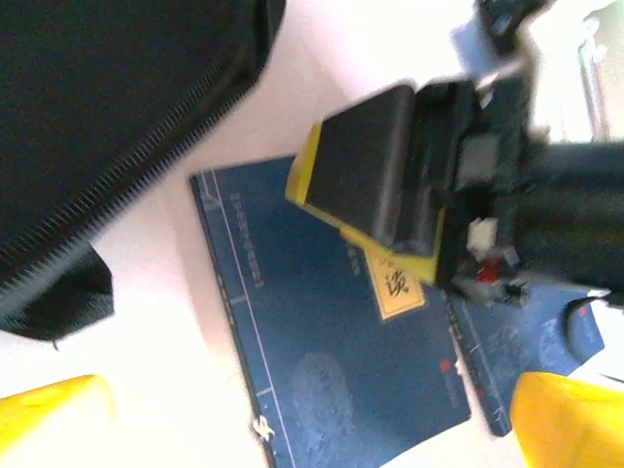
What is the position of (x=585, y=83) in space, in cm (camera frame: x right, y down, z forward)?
(26.3, -14.5, 41.8)

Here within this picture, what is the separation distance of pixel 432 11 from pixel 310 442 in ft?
1.013

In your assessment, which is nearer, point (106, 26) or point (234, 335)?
point (106, 26)

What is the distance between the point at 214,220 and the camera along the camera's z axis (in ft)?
0.726

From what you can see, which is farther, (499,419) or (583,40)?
(583,40)

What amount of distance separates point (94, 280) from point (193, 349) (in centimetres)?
5.8

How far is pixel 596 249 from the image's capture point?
0.460 ft

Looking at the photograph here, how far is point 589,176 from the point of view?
0.143m

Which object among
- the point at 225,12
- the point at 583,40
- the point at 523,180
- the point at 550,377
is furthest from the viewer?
the point at 583,40

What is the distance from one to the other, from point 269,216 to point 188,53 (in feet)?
0.303

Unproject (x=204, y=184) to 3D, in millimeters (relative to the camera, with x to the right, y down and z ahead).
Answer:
(-55, -25, 221)

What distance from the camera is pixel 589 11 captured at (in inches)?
16.82

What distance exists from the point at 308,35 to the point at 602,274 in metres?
0.209

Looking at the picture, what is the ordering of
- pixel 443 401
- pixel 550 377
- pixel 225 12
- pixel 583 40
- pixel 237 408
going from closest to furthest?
pixel 550 377 → pixel 225 12 → pixel 237 408 → pixel 443 401 → pixel 583 40

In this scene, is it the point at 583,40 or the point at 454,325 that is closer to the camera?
the point at 454,325

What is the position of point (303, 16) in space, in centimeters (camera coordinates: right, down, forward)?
(-0.5, -13.5, 26.8)

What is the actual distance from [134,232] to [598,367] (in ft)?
1.257

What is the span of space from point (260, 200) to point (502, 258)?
13.3 cm

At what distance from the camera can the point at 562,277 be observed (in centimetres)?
15.1

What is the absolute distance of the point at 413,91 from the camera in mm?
156

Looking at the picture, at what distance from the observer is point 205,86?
172mm

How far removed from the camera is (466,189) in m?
0.140

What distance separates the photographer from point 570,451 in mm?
75
